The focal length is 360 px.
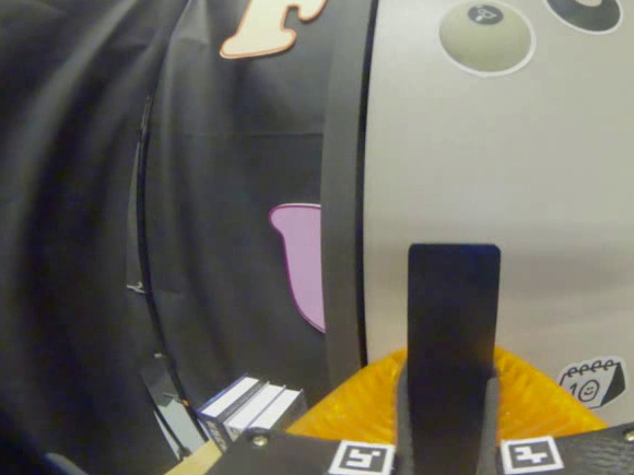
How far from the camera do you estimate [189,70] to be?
29.25 inches

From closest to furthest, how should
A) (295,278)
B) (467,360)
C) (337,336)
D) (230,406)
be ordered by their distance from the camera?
1. (467,360)
2. (337,336)
3. (230,406)
4. (295,278)

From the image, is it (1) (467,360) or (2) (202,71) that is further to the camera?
(2) (202,71)

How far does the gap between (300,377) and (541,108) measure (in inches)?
28.16

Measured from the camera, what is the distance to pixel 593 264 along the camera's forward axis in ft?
0.420

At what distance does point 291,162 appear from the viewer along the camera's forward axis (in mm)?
676

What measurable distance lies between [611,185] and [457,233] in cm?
8.0

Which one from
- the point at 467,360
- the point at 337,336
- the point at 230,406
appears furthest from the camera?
the point at 230,406

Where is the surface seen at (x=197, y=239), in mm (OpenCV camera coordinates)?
(-263, 10, 750)

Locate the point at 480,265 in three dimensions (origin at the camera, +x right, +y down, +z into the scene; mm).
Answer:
(53, 12, 109)

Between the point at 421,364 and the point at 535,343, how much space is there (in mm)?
67

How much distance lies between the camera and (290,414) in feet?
1.655

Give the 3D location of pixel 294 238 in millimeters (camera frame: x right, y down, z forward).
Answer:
(-44, 3, 686)

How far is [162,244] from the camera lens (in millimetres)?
769

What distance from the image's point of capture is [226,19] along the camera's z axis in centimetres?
71.2

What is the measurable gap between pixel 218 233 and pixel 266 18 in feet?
1.792

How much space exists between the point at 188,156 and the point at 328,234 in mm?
690

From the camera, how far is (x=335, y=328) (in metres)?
0.159

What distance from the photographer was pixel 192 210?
29.47 inches

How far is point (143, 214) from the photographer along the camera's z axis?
0.778 metres

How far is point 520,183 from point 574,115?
1.92 inches

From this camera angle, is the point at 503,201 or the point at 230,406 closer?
the point at 503,201

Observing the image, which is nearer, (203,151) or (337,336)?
(337,336)
